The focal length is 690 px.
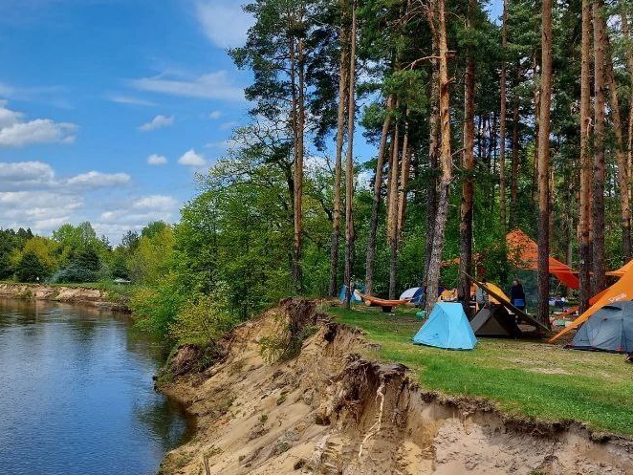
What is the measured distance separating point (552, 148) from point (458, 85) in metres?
11.7

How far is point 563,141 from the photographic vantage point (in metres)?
42.3

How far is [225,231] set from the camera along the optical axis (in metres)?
38.4

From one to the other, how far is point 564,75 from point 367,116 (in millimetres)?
13538

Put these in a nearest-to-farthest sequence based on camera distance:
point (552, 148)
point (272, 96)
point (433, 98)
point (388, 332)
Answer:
point (388, 332)
point (433, 98)
point (272, 96)
point (552, 148)

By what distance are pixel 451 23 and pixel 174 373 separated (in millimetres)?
22417

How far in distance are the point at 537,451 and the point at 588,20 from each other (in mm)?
15410

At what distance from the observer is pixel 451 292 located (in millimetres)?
32763

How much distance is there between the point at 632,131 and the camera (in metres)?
35.3

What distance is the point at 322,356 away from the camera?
22.0 m

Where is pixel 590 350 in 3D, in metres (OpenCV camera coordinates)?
(6.91, 2.88, 19.35)

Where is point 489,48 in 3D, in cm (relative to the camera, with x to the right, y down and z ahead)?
(512, -578, 2192)

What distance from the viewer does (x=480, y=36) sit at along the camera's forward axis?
69.0 feet

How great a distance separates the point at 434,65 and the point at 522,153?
22.5m

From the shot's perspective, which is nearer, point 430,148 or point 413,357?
point 413,357

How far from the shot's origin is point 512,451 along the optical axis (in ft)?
35.6

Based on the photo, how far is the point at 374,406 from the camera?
1450cm

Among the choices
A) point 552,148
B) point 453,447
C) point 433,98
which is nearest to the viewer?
point 453,447

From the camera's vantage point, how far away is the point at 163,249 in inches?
2955

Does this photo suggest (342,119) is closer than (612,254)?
Yes

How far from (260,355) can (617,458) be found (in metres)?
21.0

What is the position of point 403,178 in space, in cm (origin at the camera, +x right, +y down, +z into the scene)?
(374, -267, 3167)

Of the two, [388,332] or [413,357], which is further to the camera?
[388,332]
